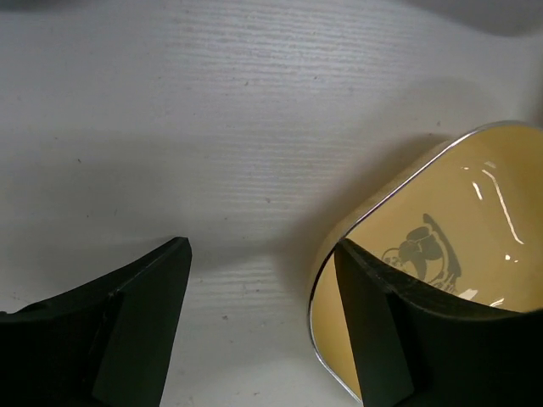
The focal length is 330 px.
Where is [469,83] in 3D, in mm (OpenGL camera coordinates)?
(96, 61, -162)

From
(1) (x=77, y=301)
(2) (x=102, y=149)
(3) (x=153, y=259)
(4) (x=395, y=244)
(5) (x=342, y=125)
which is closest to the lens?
(1) (x=77, y=301)

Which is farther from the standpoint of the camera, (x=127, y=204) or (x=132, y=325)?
(x=127, y=204)

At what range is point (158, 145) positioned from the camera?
13.7 cm

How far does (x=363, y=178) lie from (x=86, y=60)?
5.01 inches

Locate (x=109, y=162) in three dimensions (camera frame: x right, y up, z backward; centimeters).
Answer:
(-6.7, 1.9, -13.4)

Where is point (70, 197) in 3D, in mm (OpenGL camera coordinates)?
(-83, 5, -134)

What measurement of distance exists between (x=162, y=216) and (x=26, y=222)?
53mm

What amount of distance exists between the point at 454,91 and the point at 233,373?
0.182m

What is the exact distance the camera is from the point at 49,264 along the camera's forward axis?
0.139 meters

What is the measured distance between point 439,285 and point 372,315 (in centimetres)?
11.8

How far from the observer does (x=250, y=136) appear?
144 millimetres

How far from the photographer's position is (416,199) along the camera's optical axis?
171mm

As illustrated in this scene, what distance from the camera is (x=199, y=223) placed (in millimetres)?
149

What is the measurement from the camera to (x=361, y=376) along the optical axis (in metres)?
0.107

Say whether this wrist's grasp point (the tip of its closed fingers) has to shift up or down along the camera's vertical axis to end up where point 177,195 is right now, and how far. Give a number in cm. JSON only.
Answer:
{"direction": "up", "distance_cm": 2.2}

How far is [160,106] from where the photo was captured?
13.3 centimetres

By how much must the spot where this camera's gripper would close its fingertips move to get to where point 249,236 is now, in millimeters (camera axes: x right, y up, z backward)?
(-5, 3, -7)

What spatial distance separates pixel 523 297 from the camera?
191 mm

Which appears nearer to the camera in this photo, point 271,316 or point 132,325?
point 132,325

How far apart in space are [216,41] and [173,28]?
0.017 meters

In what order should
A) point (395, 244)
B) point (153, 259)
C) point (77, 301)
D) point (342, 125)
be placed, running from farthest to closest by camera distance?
point (395, 244), point (342, 125), point (153, 259), point (77, 301)

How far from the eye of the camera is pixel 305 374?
0.608ft

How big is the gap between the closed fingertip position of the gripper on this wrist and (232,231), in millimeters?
15

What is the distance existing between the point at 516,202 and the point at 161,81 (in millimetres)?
184

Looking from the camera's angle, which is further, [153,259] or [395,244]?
[395,244]

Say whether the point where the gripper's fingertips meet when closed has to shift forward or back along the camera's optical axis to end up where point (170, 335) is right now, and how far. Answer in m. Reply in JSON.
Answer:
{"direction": "back", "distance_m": 0.029}
